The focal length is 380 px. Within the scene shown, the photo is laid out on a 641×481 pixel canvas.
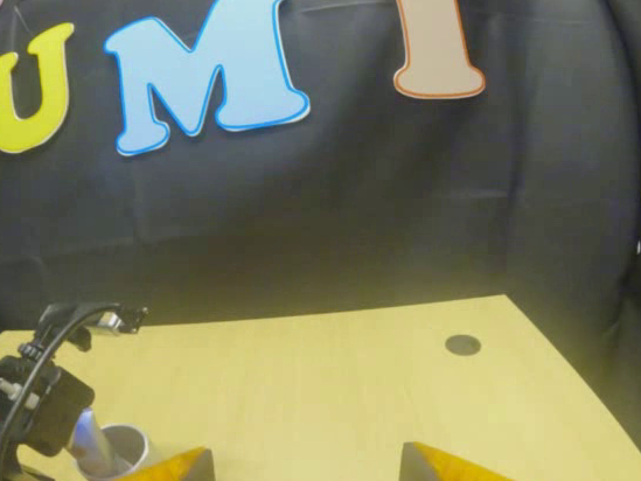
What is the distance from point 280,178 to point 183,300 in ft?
1.082

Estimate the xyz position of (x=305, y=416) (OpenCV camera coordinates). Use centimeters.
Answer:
(-1.7, 24.3, 41.1)

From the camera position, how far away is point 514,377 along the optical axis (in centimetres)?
43.1

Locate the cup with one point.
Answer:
(117,450)

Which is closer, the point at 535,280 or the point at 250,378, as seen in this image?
the point at 250,378

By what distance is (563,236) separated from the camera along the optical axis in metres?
0.574

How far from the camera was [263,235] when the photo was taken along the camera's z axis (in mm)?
639

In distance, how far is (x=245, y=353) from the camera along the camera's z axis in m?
0.558

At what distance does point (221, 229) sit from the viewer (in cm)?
63.9

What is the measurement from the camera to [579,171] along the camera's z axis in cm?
53.7

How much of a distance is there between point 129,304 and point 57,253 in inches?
8.42

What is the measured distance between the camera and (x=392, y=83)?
54.7 cm

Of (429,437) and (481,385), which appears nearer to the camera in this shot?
(429,437)

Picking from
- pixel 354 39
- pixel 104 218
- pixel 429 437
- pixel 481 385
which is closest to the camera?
pixel 429 437

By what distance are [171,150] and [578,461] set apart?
2.543 ft

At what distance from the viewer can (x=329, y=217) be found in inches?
24.68

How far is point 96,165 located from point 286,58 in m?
0.410

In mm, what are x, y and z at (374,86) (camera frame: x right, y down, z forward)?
(87, -281, 551)
